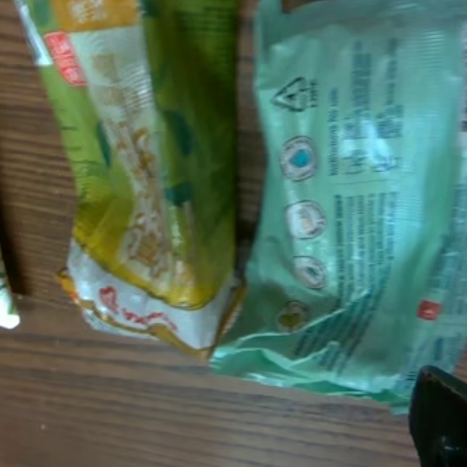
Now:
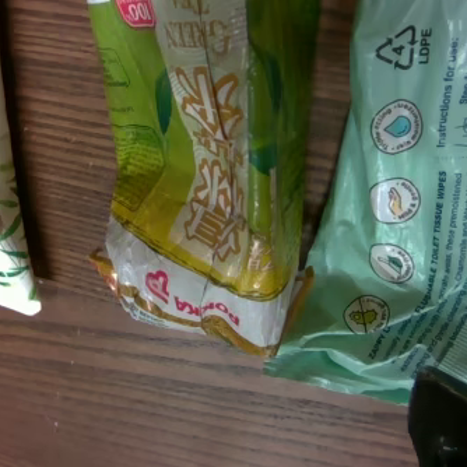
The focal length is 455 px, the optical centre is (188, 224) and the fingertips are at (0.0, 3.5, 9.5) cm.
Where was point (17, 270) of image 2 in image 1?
out of view
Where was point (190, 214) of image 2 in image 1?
[132, 238]
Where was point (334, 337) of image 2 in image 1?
[266, 338]
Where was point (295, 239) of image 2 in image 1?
[225, 255]
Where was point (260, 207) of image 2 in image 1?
[180, 233]
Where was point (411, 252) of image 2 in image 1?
[324, 262]
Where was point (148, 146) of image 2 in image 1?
[99, 178]
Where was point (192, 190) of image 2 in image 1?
[133, 217]
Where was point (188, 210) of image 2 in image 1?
[130, 234]
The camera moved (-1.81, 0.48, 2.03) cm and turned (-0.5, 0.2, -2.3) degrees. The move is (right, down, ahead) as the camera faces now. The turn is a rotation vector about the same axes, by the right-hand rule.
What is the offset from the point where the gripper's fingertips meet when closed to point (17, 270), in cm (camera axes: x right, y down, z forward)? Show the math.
In image 1: out of view, so can't triangulate
Depth ≈ 16.5 cm
Right of the camera = (x - centre x) · depth / focal length = (17 - 188) · 16.5 / 455 = -6.2 cm
Down from the camera = (y - centre y) · depth / focal length = (270 - 224) · 16.5 / 455 = 1.7 cm
Offset = (right, down, depth) - fingertips = (-6.2, 1.7, 16.5) - (0.0, 3.5, 9.5) = (-6.2, -1.8, 7.0) cm
Between the fingers? no
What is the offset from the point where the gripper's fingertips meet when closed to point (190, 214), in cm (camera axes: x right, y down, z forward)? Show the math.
In image 1: (132, 238)
Lens distortion: small
Without the rotation = (132, 238) rotated by (0.5, -0.2, 2.3) degrees = (130, 232)
Shift in x = 130 - 190 = -60 px
Pixels from centre = 130 - 188 = -58 px
Depth = (focal length · move right - pixels from centre · move ahead) / shift = (455 · (-1.81) - (-58) · 2.03) / (-60) = (-823.55 - (-117.74)) / (-60) = -705.81 / (-60) = 11.8 cm
Right of the camera = (x - centre x) · depth / focal length = (190 - 188) · 11.8 / 455 = 0.1 cm
Down from the camera = (y - centre y) · depth / focal length = (214 - 224) · 11.8 / 455 = -0.3 cm
Offset = (right, down, depth) - fingertips = (0.1, -0.3, 11.8) - (0.0, 3.5, 9.5) = (0.1, -3.8, 2.3) cm
Between the fingers? no
